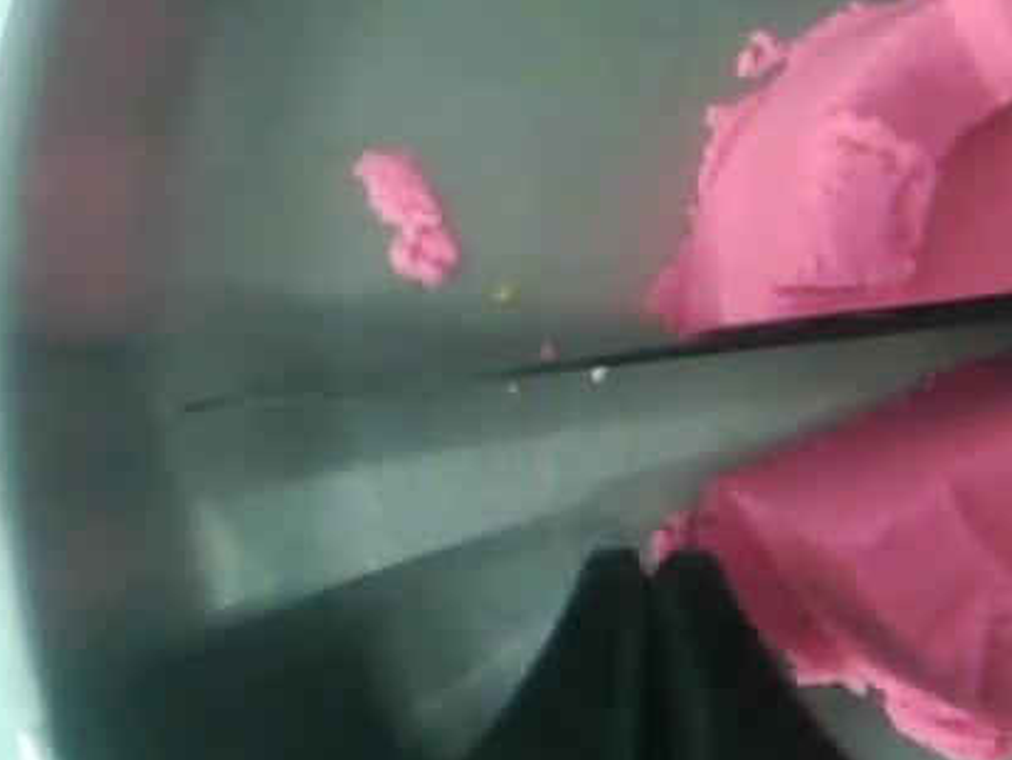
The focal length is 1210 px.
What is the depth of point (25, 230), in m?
0.110
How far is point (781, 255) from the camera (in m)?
0.107
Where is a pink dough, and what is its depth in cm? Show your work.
Position in the image: (401, 193)
Edge pixels: (385, 154), (437, 285)
Size in the image = √((437 − 385)² + (285 − 154)²) = 141 px
Actual size ≈ 1.5 cm
Distance from the camera = focal length × actual size ÷ size in the image = 1210 × 1.5 ÷ 141 = 12.9 cm
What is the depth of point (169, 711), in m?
0.115
